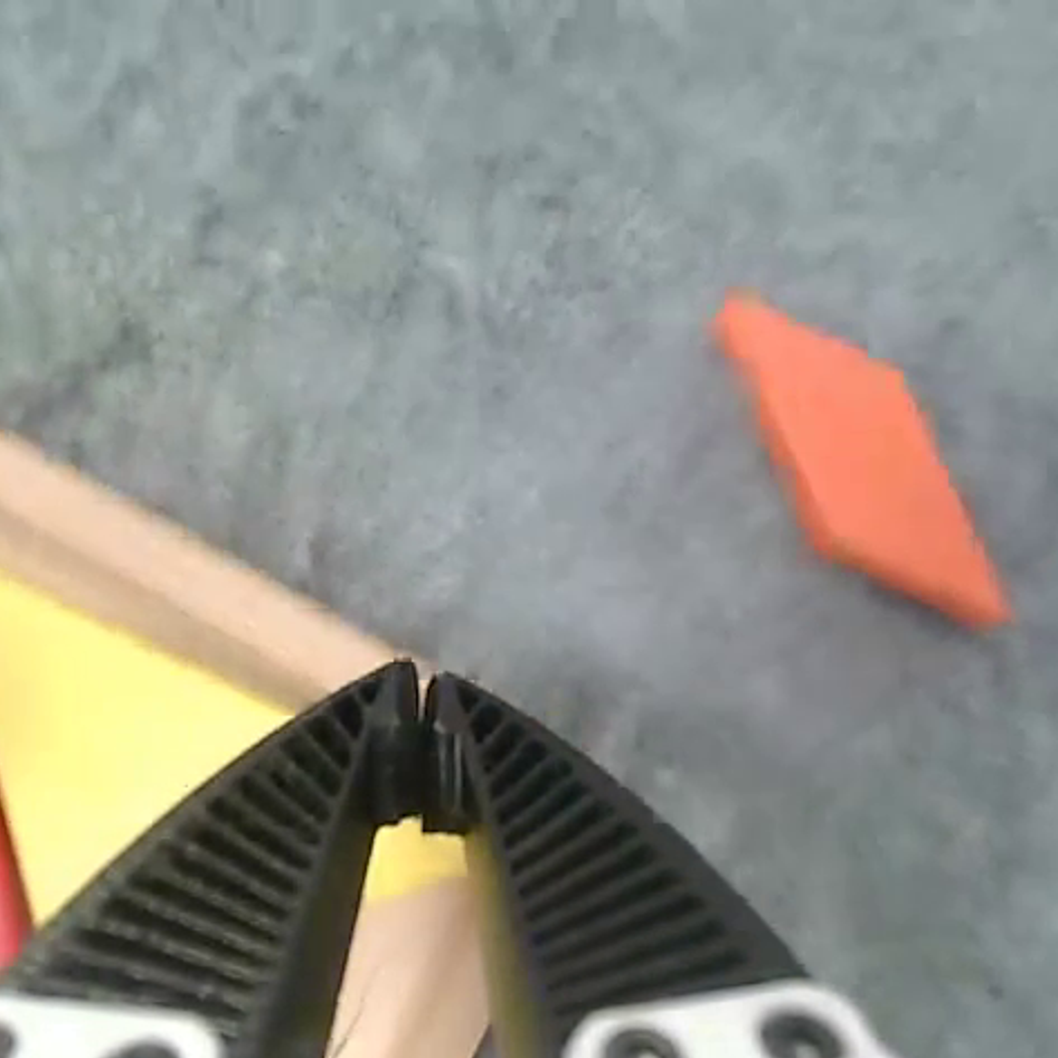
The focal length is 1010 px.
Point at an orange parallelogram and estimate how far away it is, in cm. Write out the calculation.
Pixel: (860, 459)
Edge pixels: (794, 492), (930, 429)
Apparent size = sqrt((930 - 794)^2 + (492 - 429)^2) = 150 px
Real size ≈ 2.8 cm
Depth = focal length * real size / apparent size = 1010 * 2.8 / 150 = 18.9 cm
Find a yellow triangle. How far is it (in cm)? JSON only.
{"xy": [142, 763], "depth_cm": 15.2}
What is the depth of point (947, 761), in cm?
18.0
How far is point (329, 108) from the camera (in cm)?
19.3
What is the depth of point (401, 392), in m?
0.182
